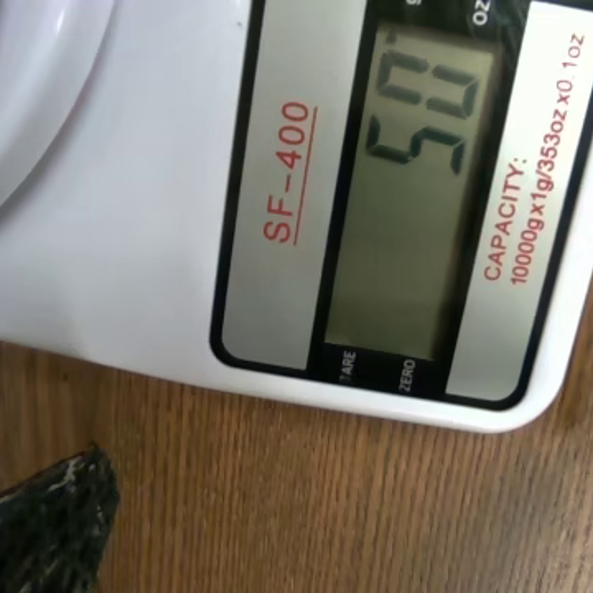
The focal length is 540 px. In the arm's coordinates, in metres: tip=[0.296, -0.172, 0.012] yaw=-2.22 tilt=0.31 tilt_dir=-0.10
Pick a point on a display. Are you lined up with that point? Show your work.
Display: pixel (430, 81)
Going straight down, the gripper lands at: (387, 434)
Offset right in the picture ≈ 0.009 m
Offset up in the picture ≈ 0.069 m
Picture right, in the arm's axes = (cos(yaw), sin(yaw)) = (cos(-2.22), sin(-2.22)) = (-0.605, -0.797)
Picture up, in the arm's axes = (-sin(yaw), cos(yaw)) = (0.797, -0.605)
Move = offset right * picture right + offset up * picture up = 0.009 * (-0.605, -0.797) + 0.069 * (0.797, -0.605) = (0.050, -0.049) m
Target = tip + move = (0.296, -0.172) + (0.050, -0.049) = (0.346, -0.221) m
Distance to move = sqrt(0.050^2 + (-0.049)^2) = 0.070 m
Lined up (within 0.02 m)? 0.070 >= 0.02, so no
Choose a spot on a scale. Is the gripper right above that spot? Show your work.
Scale: pixel (343, 266)
Going straight down, the gripper lands at: (387, 434)
Offset right in the picture ≈ -0.005 m
Offset up in the picture ≈ 0.040 m
Picture right, in the arm's axes = (cos(yaw), sin(yaw)) = (cos(-2.22), sin(-2.22)) = (-0.605, -0.797)
Picture up, in the arm's axes = (-sin(yaw), cos(yaw)) = (0.797, -0.605)
Move = offset right * picture right + offset up * picture up = -0.005 * (-0.605, -0.797) + 0.040 * (0.797, -0.605) = (0.035, -0.020) m
Target = tip + move = (0.296, -0.172) + (0.035, -0.020) = (0.331, -0.192) m
Distance to move = sqrt(0.035^2 + (-0.020)^2) = 0.040 m
Lined up (within 0.02 m)? 0.040 >= 0.02, so no
